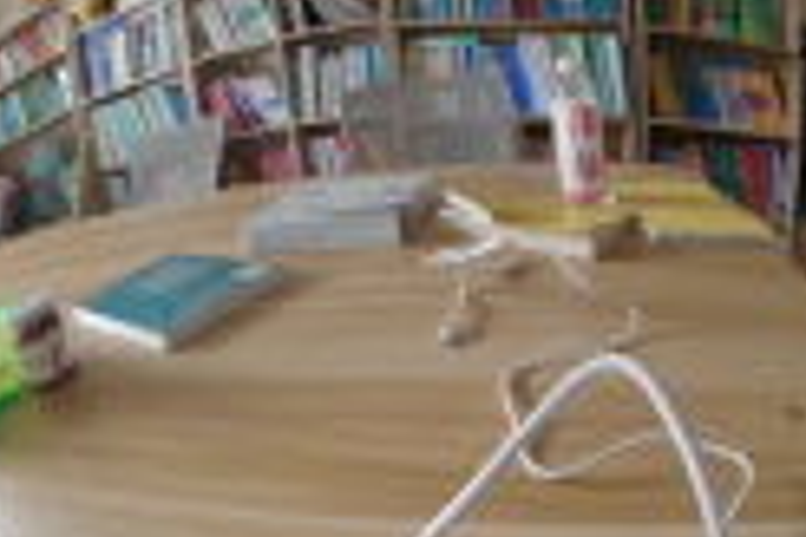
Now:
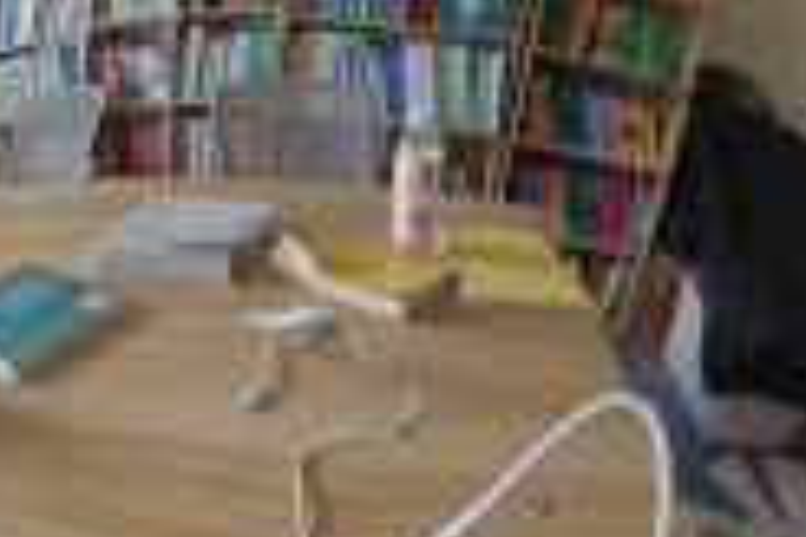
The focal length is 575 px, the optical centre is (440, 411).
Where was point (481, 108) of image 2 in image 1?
[606, 92]
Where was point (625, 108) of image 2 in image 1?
[744, 75]
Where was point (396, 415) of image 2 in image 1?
[617, 336]
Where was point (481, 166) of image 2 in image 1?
[619, 152]
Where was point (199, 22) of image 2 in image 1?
[306, 43]
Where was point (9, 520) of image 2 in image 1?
[163, 478]
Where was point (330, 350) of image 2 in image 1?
[525, 288]
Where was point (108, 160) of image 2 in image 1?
[237, 189]
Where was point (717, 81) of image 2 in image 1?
out of view
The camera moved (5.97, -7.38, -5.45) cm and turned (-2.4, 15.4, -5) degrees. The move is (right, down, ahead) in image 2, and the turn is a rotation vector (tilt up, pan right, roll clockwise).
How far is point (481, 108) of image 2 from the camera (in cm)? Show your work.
Match in image 1: (606, 92)
Lens distortion: too large to triangulate
Depth ≈ 174.4 cm
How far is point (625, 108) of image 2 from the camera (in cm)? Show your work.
Match in image 1: (744, 75)
Lens distortion: too large to triangulate
Depth ≈ 182.5 cm
